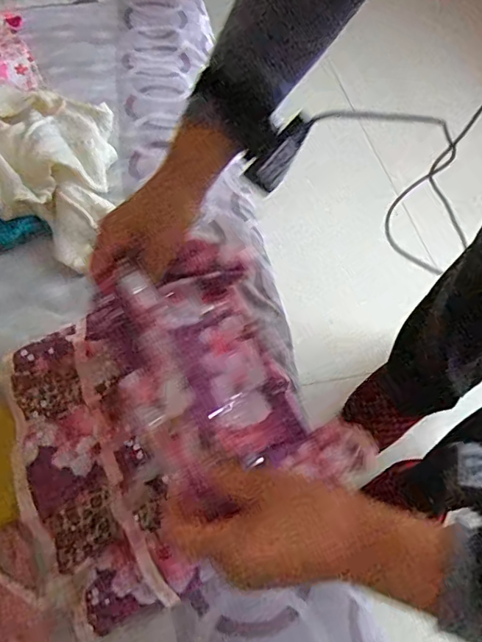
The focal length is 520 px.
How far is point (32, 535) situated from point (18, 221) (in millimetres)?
326

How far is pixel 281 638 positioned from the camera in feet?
1.35

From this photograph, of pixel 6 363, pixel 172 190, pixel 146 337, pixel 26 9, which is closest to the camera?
pixel 146 337

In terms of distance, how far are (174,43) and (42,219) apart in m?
0.42

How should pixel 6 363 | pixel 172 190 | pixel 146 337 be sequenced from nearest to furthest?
pixel 146 337
pixel 172 190
pixel 6 363

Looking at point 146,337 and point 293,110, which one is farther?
point 293,110

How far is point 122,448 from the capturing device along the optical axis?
0.44m

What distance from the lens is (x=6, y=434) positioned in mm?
479

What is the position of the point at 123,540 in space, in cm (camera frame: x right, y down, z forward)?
(-9.3, 17.1, 41.7)

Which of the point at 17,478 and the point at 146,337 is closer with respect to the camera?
the point at 146,337

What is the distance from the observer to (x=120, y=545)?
416mm

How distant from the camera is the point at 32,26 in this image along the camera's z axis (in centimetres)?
81.0

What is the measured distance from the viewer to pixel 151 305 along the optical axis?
1.273 feet

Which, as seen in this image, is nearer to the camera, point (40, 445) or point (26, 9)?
point (40, 445)

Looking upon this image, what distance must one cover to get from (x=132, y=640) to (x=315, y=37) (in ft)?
1.58

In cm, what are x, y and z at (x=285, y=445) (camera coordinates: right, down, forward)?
(3.3, 9.2, 39.3)

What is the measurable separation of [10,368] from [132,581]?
222 millimetres

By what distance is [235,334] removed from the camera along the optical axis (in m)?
0.45

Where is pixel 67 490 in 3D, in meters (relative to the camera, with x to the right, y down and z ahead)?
(-0.143, 0.139, 0.434)

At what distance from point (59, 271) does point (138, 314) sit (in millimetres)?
233

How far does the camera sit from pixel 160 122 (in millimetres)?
701

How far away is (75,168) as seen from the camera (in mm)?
569

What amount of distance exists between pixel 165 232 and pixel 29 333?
216mm
